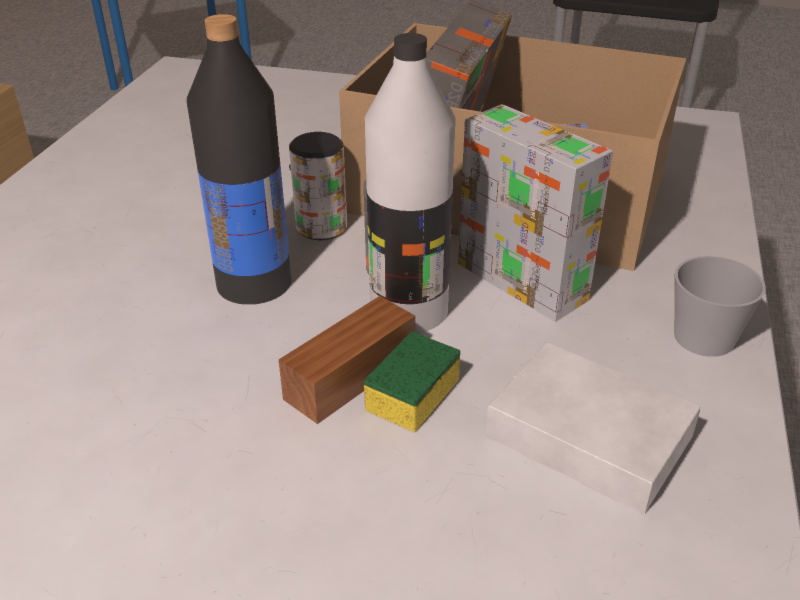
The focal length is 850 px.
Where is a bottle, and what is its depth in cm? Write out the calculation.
Position in the image: (239, 169)
Endpoints: (217, 15), (261, 302)
Size in the image = sqrt((261 - 217)^2 + (302 - 15)^2) = 290 px
True size: about 31.4 cm
Distance from the camera = focal length * true size / size in the image = 850 * 31.4 / 290 = 92.0 cm
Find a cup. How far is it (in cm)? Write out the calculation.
Position in the image: (707, 318)
Endpoints: (717, 355), (721, 257)
Size in the image = sqrt((721 - 717)^2 + (355 - 257)^2) = 98 px
True size: about 10.6 cm
Distance from the camera = focal length * true size / size in the image = 850 * 10.6 / 98 = 91.9 cm
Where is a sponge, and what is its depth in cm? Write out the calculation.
Position in the image: (412, 381)
Endpoints: (381, 416), (442, 343)
Size in the image = sqrt((442 - 381)^2 + (416 - 343)^2) = 95 px
True size: about 9.6 cm
Distance from the camera = focal length * true size / size in the image = 850 * 9.6 / 95 = 85.9 cm
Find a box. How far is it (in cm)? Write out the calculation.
Position in the image: (531, 208)
Endpoints: (513, 296), (541, 121)
Size in the image = sqrt((541 - 513)^2 + (296 - 121)^2) = 177 px
True size: about 19.9 cm
Distance from the camera = focal length * true size / size in the image = 850 * 19.9 / 177 = 95.6 cm
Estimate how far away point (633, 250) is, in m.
1.010
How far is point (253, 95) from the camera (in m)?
0.843
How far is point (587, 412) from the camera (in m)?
0.777
